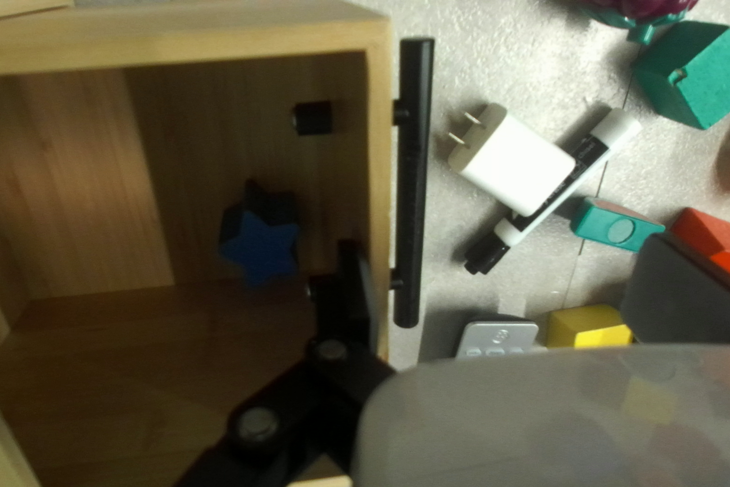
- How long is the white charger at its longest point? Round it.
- It comes to about 6cm.
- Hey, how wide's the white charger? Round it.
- Somewhere near 4cm.
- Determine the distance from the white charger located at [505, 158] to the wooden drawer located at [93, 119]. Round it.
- About 21cm.
